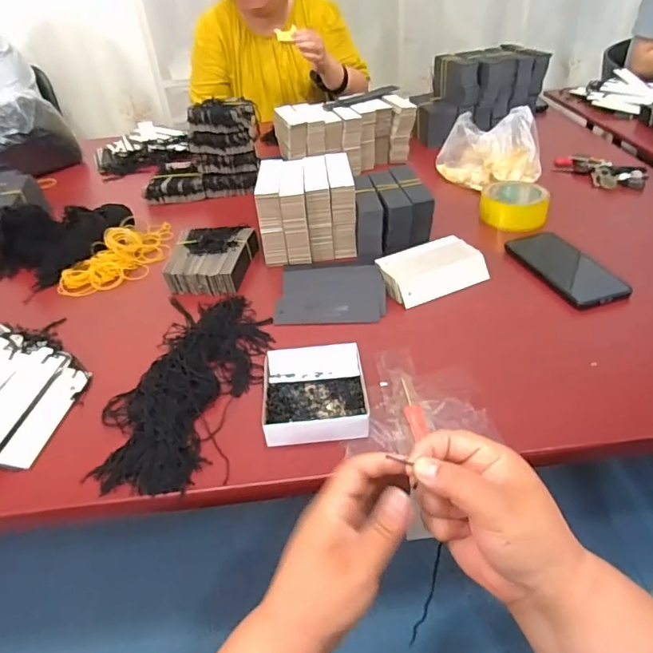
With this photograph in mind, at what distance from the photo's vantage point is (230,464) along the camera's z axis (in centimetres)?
46.1

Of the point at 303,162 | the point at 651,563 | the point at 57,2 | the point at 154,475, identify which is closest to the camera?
the point at 154,475

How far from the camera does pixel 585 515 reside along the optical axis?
1.19 m

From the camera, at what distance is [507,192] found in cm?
80.5

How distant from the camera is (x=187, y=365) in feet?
1.80

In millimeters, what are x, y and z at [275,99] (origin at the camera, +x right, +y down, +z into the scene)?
(-146, -654, 1469)

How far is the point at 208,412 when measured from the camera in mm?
512

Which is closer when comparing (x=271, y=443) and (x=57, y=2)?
(x=271, y=443)

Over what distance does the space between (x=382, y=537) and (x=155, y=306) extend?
46.7cm

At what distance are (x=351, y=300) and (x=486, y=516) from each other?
13.68 inches

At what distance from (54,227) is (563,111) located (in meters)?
1.11

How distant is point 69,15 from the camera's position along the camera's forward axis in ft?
5.52

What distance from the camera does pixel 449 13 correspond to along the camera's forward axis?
1704 millimetres

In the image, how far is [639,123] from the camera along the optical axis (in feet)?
3.37

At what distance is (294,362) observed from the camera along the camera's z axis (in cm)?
54.8

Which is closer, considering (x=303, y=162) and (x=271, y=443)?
(x=271, y=443)

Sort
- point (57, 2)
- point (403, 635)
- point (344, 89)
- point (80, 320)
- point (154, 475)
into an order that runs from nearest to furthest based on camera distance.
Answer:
point (154, 475) < point (80, 320) < point (403, 635) < point (344, 89) < point (57, 2)

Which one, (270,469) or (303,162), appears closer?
(270,469)

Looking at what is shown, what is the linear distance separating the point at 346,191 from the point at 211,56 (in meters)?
1.00

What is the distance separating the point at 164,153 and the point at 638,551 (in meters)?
1.35

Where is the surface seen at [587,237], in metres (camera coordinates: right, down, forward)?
(0.411, -0.140, 0.803)

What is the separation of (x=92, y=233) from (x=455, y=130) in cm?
61.1

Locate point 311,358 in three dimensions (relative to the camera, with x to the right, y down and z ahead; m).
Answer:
(-0.016, 0.035, 0.549)
